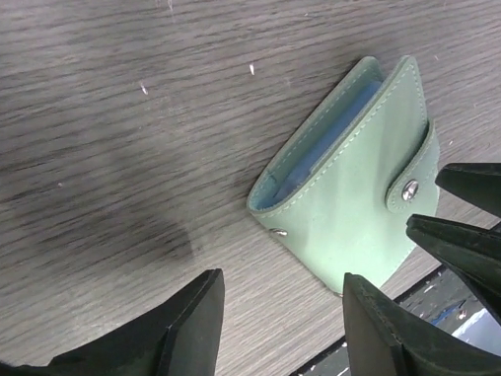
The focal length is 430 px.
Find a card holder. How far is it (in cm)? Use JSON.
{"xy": [345, 183], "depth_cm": 15.7}
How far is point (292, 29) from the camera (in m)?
0.133
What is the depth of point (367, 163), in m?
0.160
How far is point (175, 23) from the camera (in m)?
0.109
